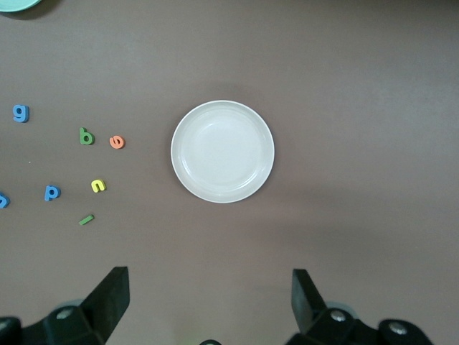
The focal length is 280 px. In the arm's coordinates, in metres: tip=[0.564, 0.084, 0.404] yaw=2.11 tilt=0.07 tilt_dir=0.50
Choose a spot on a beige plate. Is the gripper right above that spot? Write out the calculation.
Beige plate: at (221, 151)
Spot straight below the gripper: (224, 167)
Gap right in the image ≈ -0.004 m
Gap up in the image ≈ 0.033 m
Image right, in the arm's axes = (cos(yaw), sin(yaw)) = (cos(2.11), sin(2.11)) = (-0.513, 0.858)
Image up, in the arm's axes = (-sin(yaw), cos(yaw)) = (-0.858, -0.513)
Move = gap right × image right + gap up × image up = -0.004 × (-0.513, 0.858) + 0.033 × (-0.858, -0.513) = (-0.026, -0.020) m
Goal = tip + move = (0.564, 0.084) + (-0.026, -0.020) = (0.538, 0.064) m
Distance to move = √((-0.026)² + (-0.020)²) = 0.033 m
Lined up (within 0.02 m)? 0.033 ≥ 0.02, so no
